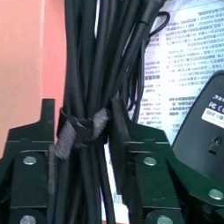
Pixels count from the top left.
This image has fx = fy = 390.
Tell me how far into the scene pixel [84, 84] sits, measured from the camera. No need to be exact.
Maybe 15cm.
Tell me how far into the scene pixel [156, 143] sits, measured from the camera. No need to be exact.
Maybe 14cm.
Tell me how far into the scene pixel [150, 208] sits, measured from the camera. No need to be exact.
Maybe 10cm.
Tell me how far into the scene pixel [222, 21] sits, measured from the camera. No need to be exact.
Maybe 26cm.
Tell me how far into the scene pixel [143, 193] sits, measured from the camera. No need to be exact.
Maybe 11cm.
